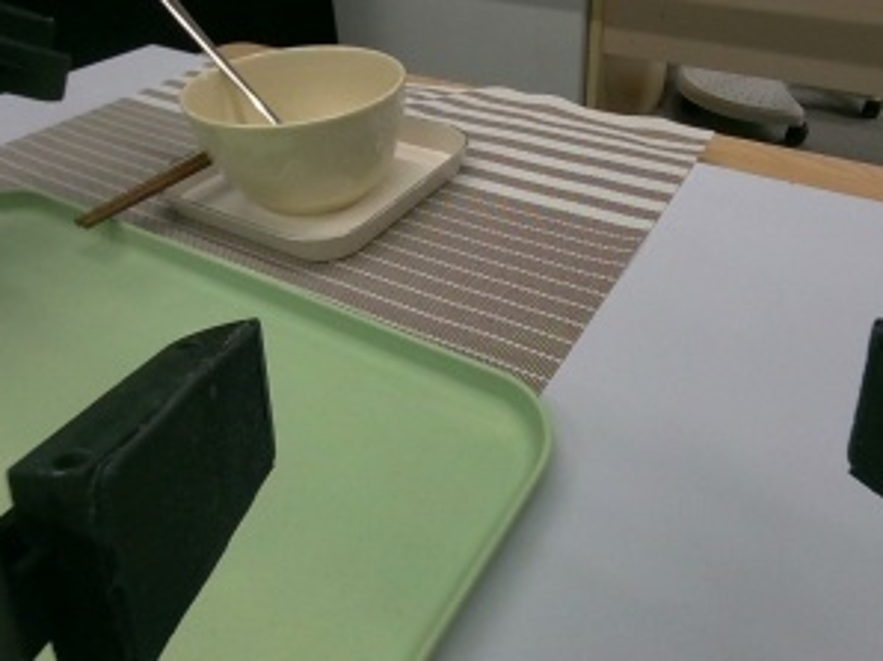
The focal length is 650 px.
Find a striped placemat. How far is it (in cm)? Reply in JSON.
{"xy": [487, 274], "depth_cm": 32.4}
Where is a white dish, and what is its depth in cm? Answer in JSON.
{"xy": [321, 238], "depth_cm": 32.2}
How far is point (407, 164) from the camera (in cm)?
41.1
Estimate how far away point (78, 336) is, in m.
0.29
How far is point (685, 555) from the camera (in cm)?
20.6
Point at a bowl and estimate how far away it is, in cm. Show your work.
Pixel: (309, 164)
Edges: (194, 130), (398, 130)
Apparent span = 398 − 194 = 204 px
Actual span ≈ 10.1 cm
Depth = focal length × actual span ÷ apparent span = 650 × 10.1 ÷ 204 = 32.2 cm
